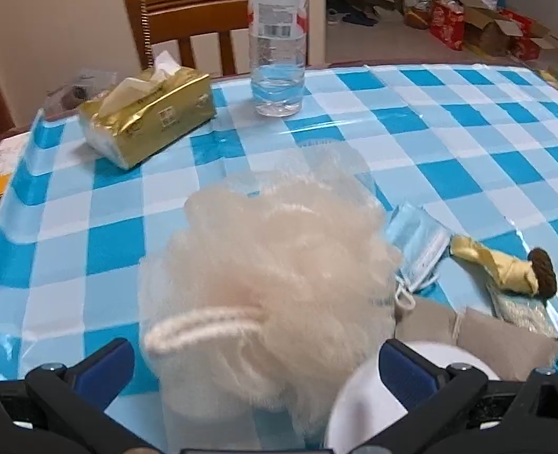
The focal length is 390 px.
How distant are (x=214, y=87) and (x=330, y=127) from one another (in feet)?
0.606

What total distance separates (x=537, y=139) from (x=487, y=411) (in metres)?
0.513

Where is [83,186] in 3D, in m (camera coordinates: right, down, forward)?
(-0.207, -0.045, 0.379)

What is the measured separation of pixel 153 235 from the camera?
0.329 m

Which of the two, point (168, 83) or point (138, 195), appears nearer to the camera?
point (138, 195)

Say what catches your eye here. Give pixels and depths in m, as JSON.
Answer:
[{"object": "bath puff", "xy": [267, 275], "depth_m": 0.163}]

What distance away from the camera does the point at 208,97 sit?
1.419 feet

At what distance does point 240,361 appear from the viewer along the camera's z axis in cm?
16.2

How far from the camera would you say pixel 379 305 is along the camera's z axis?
0.184 metres

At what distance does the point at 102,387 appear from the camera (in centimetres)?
10.6

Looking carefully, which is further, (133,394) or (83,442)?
(133,394)

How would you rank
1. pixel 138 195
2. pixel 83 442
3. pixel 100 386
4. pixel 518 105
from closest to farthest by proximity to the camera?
pixel 83 442 < pixel 100 386 < pixel 138 195 < pixel 518 105

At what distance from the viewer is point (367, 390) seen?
166 mm

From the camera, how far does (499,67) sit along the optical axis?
0.623 m

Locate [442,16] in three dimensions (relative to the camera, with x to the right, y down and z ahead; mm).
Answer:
(1398, -1792, 2775)

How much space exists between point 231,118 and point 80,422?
16.97 inches

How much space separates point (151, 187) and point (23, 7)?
182.3cm

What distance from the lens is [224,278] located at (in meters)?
0.162
